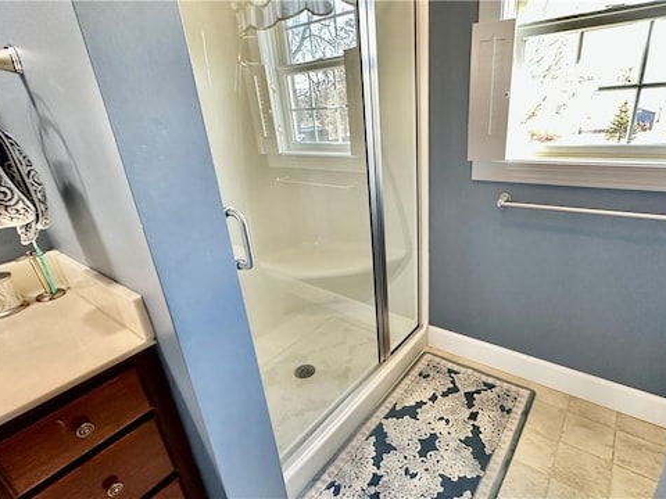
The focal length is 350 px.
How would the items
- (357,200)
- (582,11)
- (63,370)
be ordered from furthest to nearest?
(357,200), (582,11), (63,370)

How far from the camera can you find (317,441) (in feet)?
4.82

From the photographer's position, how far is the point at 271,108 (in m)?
2.07

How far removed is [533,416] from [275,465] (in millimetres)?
1207

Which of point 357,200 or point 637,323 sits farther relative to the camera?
point 357,200

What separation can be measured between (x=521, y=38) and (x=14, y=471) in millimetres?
1933

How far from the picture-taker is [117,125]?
24.8 inches

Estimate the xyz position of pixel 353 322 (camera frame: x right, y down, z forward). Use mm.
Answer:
(132, 439, 2125)

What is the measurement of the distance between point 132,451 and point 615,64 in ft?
6.31

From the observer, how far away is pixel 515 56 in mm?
1347

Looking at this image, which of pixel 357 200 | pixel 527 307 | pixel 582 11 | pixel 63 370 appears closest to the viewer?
pixel 63 370

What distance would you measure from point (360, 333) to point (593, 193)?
1.35m

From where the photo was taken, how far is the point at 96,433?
2.75 feet

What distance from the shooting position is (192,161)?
728 mm

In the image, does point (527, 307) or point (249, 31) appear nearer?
point (527, 307)

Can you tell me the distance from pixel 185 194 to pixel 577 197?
1434 millimetres

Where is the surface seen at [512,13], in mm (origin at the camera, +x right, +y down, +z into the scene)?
(704, -921, 1309)

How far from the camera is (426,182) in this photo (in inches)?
70.6

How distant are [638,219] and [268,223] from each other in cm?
185

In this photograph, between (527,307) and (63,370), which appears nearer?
(63,370)

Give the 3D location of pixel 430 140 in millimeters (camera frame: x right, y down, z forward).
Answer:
(491, -538, 1705)

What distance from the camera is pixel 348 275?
2.11 metres

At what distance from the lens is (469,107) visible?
1497mm
